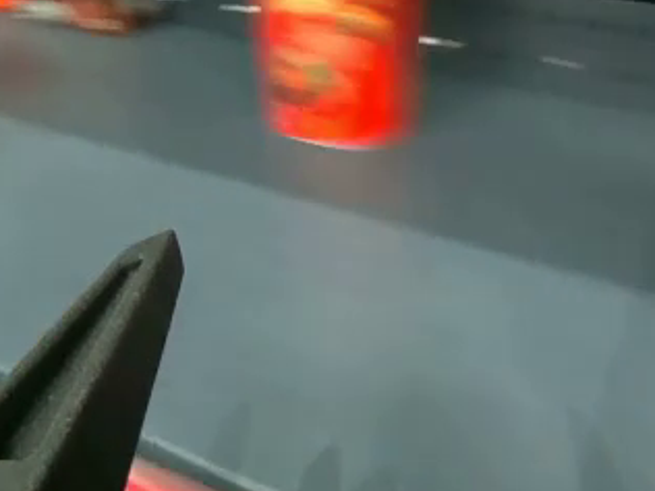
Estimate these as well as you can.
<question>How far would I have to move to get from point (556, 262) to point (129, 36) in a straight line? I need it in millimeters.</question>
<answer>Taking depth into account, point (556, 262) and point (129, 36) are 318 millimeters apart.</answer>
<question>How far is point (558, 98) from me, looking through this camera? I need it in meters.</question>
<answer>From the lens, point (558, 98) is about 0.354 meters away.</answer>
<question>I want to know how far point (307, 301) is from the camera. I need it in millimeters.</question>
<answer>Point (307, 301) has a depth from the camera of 235 millimeters.</answer>
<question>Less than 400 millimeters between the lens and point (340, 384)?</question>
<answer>Yes</answer>
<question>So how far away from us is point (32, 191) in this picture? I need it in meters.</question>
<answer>Point (32, 191) appears at a camera distance of 0.313 meters.</answer>
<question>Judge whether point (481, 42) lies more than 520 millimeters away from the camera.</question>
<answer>No</answer>
